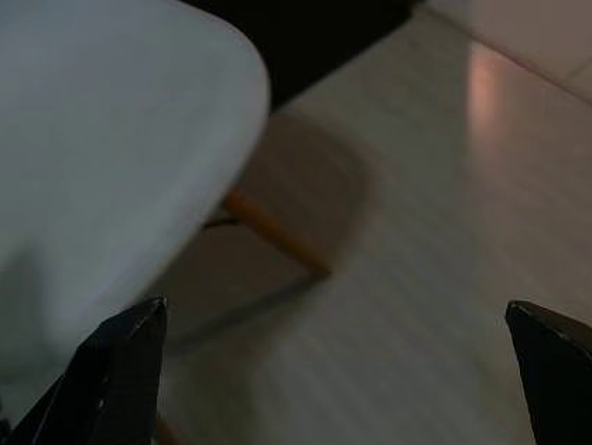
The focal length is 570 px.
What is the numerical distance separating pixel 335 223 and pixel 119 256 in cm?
50.8

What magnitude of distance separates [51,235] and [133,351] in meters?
0.463

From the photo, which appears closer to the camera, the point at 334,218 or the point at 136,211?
the point at 136,211

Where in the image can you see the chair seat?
(10, 150)

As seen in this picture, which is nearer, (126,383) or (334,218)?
(126,383)

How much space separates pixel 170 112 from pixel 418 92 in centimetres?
61.5

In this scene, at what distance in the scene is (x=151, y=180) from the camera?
0.516 m

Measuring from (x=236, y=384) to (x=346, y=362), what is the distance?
0.166 metres

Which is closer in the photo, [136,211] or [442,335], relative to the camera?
[136,211]

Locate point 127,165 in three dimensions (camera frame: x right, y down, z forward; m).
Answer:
(-0.156, -0.053, 0.533)

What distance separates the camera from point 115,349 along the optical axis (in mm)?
83

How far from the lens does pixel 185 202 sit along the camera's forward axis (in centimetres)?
49.9

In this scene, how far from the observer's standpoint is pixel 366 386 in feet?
2.615

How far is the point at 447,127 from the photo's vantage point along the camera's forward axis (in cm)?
98.9

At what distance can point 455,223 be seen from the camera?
2.907 feet

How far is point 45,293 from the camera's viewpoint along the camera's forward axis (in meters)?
0.475

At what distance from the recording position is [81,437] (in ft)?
0.233

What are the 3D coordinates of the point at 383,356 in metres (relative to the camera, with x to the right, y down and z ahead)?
(0.124, 0.190, 0.811)

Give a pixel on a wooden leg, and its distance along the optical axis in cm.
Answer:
[270, 232], 77.6 cm
